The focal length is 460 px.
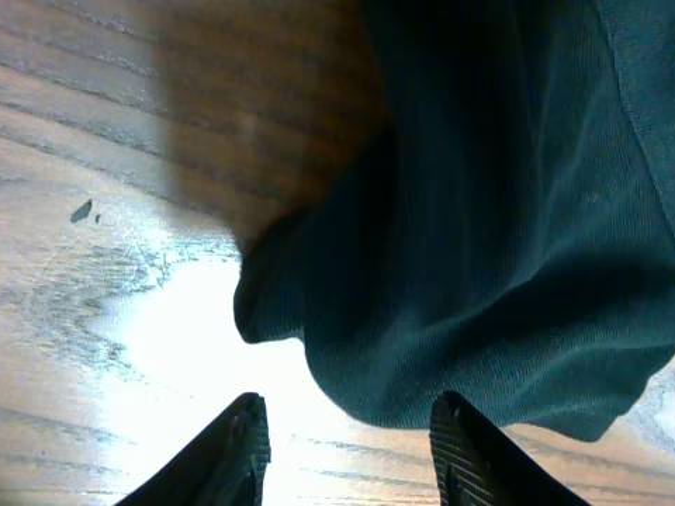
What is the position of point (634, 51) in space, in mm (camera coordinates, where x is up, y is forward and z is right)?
(51, 112, 75)

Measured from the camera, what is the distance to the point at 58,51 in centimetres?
9.6

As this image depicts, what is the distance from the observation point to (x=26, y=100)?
9.8 centimetres

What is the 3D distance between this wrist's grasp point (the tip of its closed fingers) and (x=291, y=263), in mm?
37

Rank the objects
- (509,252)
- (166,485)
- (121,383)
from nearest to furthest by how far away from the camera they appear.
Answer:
(166,485) < (509,252) < (121,383)

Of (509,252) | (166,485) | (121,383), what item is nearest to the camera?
(166,485)

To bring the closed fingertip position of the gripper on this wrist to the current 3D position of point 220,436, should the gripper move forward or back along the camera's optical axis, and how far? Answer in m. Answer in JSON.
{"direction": "back", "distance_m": 0.023}

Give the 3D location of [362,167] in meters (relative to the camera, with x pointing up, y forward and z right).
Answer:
(0.021, 0.114, 0.006)

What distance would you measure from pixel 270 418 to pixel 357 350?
0.06 meters

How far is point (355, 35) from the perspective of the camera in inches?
4.11

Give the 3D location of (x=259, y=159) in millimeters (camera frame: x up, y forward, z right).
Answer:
(23, 112, -19)

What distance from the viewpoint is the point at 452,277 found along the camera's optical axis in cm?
10.6

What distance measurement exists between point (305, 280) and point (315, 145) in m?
0.03

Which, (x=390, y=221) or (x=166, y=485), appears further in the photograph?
(x=390, y=221)

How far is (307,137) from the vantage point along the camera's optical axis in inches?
4.41

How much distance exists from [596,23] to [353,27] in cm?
6.0

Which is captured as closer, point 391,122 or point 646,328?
point 391,122

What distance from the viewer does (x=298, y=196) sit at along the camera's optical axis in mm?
118

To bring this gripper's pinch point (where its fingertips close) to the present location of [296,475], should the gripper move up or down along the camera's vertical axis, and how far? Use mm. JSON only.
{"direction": "down", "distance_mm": 44}

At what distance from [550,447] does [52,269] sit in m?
0.18

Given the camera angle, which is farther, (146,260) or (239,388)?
(239,388)

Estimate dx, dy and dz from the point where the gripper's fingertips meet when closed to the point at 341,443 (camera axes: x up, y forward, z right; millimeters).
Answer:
(-32, 62, -1)

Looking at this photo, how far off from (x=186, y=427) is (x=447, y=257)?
9.7 centimetres

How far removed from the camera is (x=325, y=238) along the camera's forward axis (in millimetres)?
110

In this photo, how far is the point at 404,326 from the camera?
10.7cm

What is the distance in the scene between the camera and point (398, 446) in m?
0.16

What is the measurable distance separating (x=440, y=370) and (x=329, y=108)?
0.247 ft
